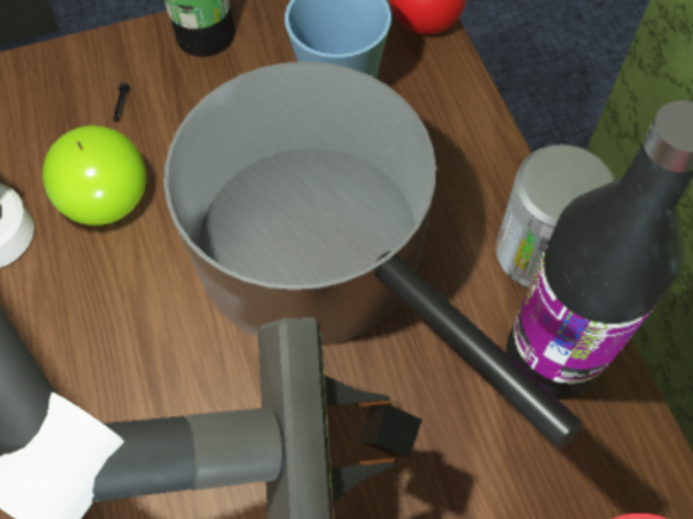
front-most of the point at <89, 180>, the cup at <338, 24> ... the point at <89, 180>
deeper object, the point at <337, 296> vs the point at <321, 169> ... the point at <321, 169>
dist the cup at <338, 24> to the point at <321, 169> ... 14.0 centimeters
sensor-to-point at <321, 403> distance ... 48.0 centimeters
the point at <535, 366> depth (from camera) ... 59.8 centimeters
